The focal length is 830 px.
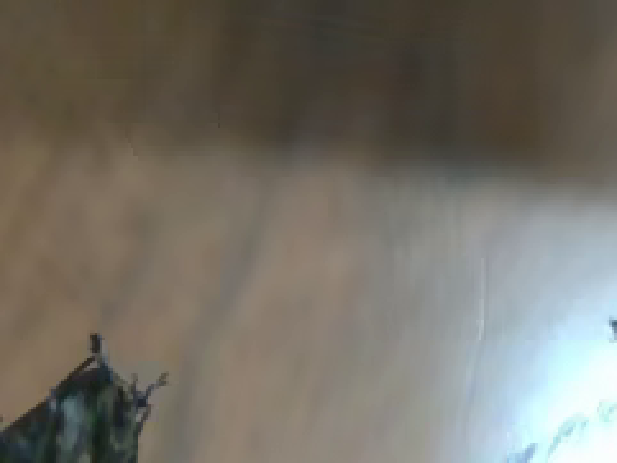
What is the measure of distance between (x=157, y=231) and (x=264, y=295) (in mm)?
23

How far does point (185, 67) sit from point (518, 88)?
0.06 metres

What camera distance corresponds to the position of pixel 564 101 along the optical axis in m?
0.13

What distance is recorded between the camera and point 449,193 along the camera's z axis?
0.453ft

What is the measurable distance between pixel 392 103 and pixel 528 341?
47 mm

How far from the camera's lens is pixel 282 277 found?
149 millimetres

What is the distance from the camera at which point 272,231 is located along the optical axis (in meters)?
0.15

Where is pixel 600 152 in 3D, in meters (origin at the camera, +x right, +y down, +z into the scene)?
(0.047, -0.013, 0.130)

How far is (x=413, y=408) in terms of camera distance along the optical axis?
0.492 feet

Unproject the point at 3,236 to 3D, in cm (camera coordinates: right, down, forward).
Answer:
(-5.6, 0.0, 16.1)

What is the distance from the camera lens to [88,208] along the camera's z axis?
0.508ft

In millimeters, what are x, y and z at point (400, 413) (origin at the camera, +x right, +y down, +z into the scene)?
(17, 32, 151)

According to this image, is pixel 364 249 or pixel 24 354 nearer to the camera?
pixel 364 249

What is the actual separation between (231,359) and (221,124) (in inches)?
1.70

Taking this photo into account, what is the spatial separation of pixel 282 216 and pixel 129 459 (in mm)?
58

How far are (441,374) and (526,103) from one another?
5.0 centimetres

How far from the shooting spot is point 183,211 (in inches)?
5.93

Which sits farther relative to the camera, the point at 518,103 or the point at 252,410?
the point at 252,410

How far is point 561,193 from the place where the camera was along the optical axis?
134mm

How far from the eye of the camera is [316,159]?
0.467 feet
